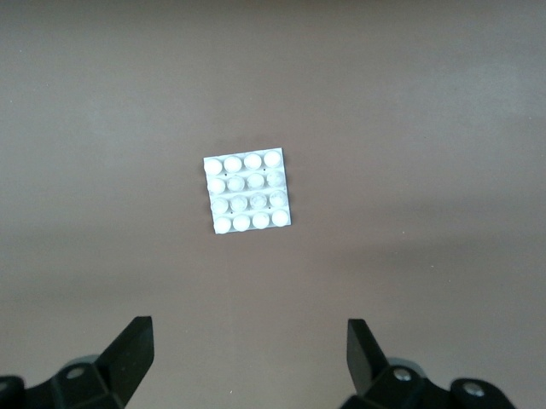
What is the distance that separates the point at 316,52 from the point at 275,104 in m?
0.101

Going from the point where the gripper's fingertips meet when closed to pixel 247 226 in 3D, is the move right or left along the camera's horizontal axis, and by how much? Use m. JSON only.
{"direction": "left", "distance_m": 0.034}

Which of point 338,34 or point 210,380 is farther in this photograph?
point 210,380

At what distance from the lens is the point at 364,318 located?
0.575m

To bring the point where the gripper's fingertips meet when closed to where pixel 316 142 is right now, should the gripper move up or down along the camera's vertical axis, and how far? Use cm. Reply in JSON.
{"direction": "up", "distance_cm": 16.1}

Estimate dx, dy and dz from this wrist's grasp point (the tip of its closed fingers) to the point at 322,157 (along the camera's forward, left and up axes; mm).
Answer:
(371, -87, 139)

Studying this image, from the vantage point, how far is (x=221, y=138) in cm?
53.4

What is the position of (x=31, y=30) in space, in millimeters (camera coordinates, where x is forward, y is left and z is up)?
(512, 380, 275)

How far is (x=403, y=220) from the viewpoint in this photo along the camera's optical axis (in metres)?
0.547

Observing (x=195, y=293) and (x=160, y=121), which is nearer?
(x=160, y=121)

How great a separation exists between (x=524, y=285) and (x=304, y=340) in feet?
1.277

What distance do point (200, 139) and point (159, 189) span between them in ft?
0.357

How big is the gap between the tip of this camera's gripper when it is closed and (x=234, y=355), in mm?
481

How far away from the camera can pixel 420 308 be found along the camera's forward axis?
0.570 m

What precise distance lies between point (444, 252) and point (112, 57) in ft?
2.062

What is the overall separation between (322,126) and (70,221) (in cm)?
45.3

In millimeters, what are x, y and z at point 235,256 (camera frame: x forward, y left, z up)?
(564, 68, -87)

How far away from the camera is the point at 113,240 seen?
1.847 ft

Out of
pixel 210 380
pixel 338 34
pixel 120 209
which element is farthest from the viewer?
pixel 210 380

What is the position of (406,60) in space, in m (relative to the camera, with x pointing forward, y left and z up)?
(0.508, -0.204, 0.225)

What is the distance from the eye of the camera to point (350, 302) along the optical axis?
1.873ft

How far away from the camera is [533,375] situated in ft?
1.912

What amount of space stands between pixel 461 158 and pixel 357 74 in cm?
21.6

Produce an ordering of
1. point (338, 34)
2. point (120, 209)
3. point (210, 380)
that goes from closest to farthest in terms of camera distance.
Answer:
point (338, 34) < point (120, 209) < point (210, 380)

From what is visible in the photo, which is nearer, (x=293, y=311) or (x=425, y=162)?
(x=425, y=162)

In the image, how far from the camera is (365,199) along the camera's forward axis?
1.783 feet

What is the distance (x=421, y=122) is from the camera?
20.56 inches
